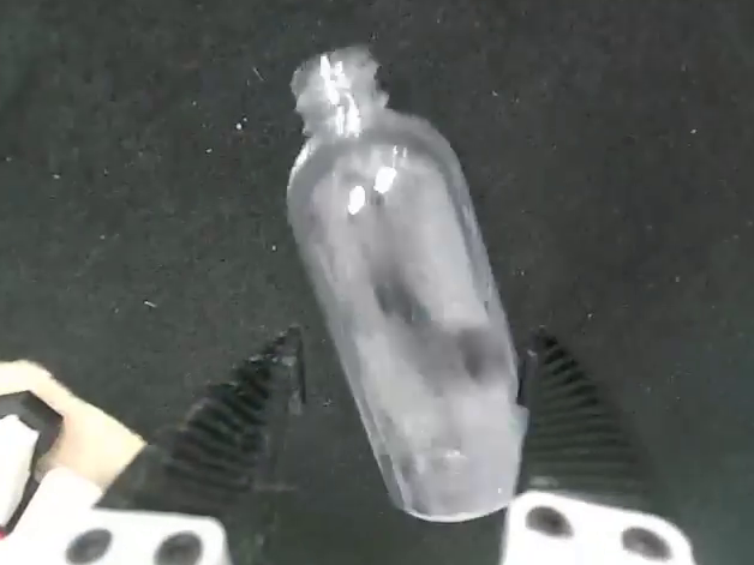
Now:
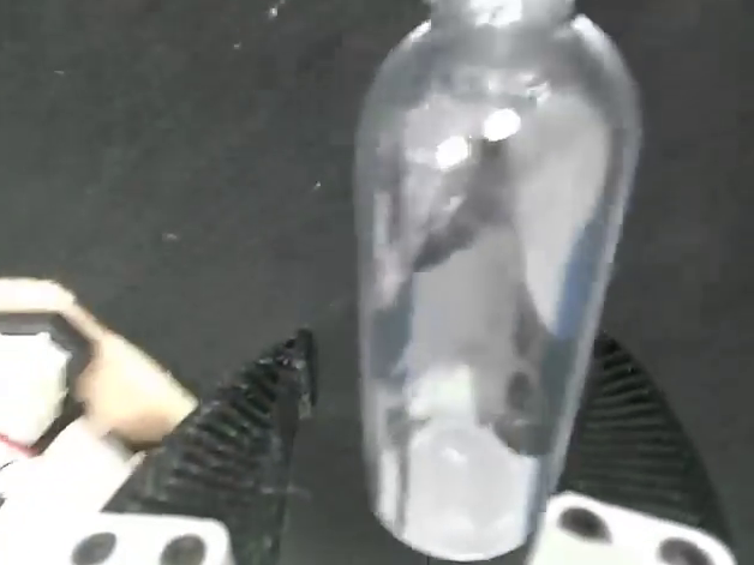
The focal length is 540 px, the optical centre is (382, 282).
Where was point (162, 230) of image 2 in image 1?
[143, 299]
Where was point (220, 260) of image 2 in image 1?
[195, 319]
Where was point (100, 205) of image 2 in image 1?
[84, 284]
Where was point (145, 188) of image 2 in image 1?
[129, 264]
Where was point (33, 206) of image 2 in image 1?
[15, 292]
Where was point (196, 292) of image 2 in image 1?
[172, 351]
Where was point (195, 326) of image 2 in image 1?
[169, 384]
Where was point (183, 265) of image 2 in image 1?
[160, 328]
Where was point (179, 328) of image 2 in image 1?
[153, 388]
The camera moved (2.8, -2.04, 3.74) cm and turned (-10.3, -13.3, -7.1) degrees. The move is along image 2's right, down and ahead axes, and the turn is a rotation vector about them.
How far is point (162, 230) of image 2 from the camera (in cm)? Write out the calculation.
In image 1: (143, 299)
Lens distortion: small
Corrected for the turn = (143, 299) rotated by (10.3, 13.3, 7.1) degrees = (284, 183)
Parallax in x = 284 − 162 = 122 px
Pixels from centre = 284 − 382 = -98 px
Depth = (focal length × move right − pixels from centre × move ahead) / parallax = (540 × 2.8 − (-98) × 3.74) / 122 = (1512 − (-366.52)) / 122 = 1878.52 / 122 = 15.4 cm
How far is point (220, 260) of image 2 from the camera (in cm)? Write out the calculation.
In image 1: (195, 319)
Lens distortion: small
Corrected for the turn = (195, 319) rotated by (10.3, 13.3, 7.1) degrees = (329, 207)
Parallax in x = 329 − 220 = 109 px
Pixels from centre = 329 − 382 = -53 px
Depth = (focal length × move right − pixels from centre × move ahead) / parallax = (540 × 2.8 − (-53) × 3.74) / 109 = (1512 − (-198.22)) / 109 = 1710.22 / 109 = 15.7 cm
